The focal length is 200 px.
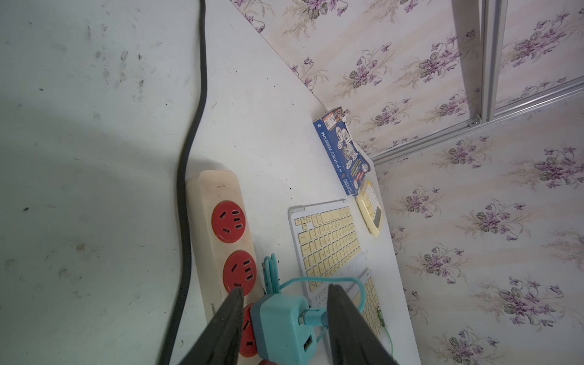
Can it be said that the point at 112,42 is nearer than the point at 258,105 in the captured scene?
Yes

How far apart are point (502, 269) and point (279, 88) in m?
0.819

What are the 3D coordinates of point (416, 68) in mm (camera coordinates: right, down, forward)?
(365, -297, 583)

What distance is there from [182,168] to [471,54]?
30.04 inches

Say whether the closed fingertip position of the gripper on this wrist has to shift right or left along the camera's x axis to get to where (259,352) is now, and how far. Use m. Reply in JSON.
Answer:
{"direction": "left", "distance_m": 0.025}

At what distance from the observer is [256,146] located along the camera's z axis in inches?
11.86

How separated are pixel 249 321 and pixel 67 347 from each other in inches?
4.45

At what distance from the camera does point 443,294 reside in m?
0.685

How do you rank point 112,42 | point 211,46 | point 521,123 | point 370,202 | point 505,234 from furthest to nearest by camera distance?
point 521,123, point 505,234, point 370,202, point 211,46, point 112,42

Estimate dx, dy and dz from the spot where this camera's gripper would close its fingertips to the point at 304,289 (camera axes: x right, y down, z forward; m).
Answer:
(0.022, 0.096, 0.198)

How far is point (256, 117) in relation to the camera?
323 mm

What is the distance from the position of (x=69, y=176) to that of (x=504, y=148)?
1047 mm

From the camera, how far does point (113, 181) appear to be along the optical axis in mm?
158

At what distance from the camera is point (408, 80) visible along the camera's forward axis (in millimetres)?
614

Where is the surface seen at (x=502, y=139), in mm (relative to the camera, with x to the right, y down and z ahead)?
(737, -128, 704)

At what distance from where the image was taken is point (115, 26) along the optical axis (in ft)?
0.637

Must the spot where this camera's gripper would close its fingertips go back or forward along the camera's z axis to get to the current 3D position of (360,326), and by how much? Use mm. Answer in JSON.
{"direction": "back", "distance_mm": 27}

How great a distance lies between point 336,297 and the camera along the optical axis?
0.278ft

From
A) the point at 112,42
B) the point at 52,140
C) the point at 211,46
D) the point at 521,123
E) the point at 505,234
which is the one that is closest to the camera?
the point at 52,140

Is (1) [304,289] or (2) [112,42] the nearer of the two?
(2) [112,42]

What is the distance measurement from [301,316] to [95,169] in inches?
7.28

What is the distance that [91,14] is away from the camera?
18.1 centimetres

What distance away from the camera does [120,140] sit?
6.68 inches

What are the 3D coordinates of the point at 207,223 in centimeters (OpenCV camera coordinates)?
(-7.0, 3.6, 17.7)

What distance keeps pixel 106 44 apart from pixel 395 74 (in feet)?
2.129

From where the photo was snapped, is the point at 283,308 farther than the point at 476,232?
No

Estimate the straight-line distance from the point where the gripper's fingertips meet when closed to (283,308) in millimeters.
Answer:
79
